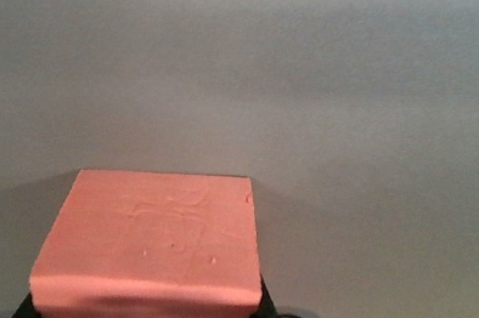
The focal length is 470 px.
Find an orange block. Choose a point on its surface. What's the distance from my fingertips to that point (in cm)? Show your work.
Where the fingertips would meet: at (153, 278), depth ≈ 16.4 cm
Orange block: at (145, 276), depth ≈ 12.0 cm
Forward = object depth - fingertip depth = 12.0 - 16.4 = -4.4 cm
Right of the fingertips ≈ 0.1 cm
Down from the fingertips ≈ -1.7 cm
Straight-line distance = √(forward² + right² + down²) = √((-4.4)² + 0.1² + (-1.7)²) = 4.7 cm
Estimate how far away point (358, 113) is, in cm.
16.3
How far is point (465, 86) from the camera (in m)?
0.159
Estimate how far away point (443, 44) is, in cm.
15.4
